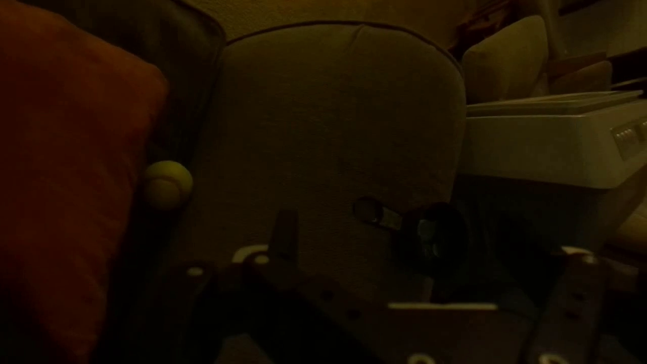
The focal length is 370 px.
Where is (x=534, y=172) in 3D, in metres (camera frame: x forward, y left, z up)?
(0.526, -0.295, 0.016)

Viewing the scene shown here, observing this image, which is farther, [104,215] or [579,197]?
[579,197]

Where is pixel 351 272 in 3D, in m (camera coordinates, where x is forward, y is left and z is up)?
(0.364, -0.025, -0.088)

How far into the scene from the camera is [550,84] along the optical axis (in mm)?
1341

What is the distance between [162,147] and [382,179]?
0.947ft

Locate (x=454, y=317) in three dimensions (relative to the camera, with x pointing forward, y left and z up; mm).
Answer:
(93, -32, -34)

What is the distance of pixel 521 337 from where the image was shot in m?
0.085

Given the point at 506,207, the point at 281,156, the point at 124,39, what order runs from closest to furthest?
the point at 281,156 < the point at 124,39 < the point at 506,207

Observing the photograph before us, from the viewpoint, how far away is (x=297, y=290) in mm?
92

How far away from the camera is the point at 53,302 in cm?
31.6

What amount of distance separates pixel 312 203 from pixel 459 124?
0.242m

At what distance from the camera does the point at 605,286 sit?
10.3 cm

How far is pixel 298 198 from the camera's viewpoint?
38.4 cm

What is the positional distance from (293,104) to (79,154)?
21.8cm

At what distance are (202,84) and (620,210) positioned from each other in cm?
67.2

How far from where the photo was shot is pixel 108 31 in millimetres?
451

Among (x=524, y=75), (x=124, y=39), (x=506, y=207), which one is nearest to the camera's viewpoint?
(x=124, y=39)

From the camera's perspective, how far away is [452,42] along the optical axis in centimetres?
169.1

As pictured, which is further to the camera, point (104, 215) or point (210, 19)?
point (210, 19)

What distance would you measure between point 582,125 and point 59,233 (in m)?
0.601

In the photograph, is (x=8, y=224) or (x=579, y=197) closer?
(x=8, y=224)

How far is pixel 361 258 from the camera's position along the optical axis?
37.1 cm

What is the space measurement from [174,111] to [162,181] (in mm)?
107
